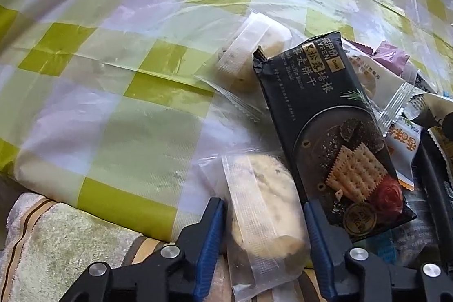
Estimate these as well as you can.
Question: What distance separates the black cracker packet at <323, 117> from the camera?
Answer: Roughly 12.9 cm

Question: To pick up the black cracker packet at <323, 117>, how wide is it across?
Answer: Roughly 5.1 cm

